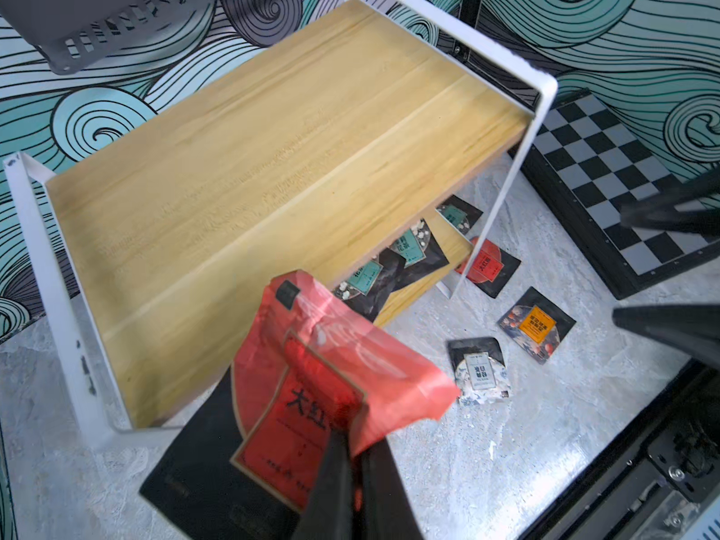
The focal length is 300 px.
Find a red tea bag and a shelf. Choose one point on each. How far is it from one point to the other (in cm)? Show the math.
Red tea bag: at (327, 364), depth ~ 9.5 cm
Shelf: at (281, 141), depth ~ 21.8 cm
Offset in the image plane ~ 12.5 cm
Depth offset = 21.8 - 9.5 = 12.3 cm
Total distance = sqrt(offset in the image plane**2 + depth offset**2) = sqrt(12.5**2 + 12.3**2) = 17.5 cm
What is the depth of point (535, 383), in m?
0.445
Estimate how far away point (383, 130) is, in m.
0.213
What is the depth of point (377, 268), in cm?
35.4
